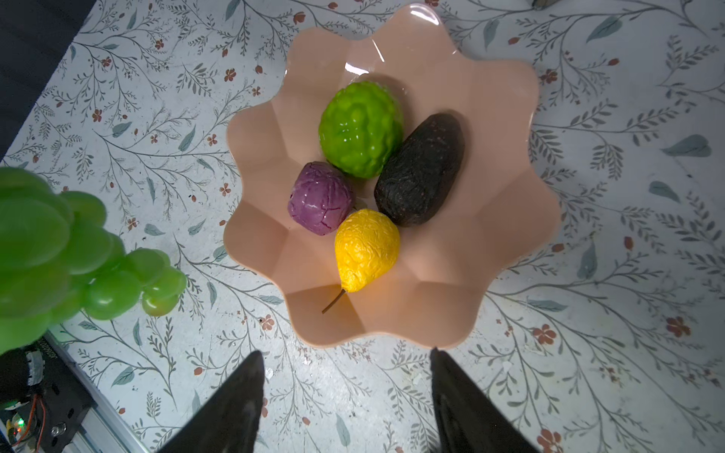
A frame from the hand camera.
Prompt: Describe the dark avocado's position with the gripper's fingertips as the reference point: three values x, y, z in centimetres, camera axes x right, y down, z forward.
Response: (5.2, -8.3, 9.3)

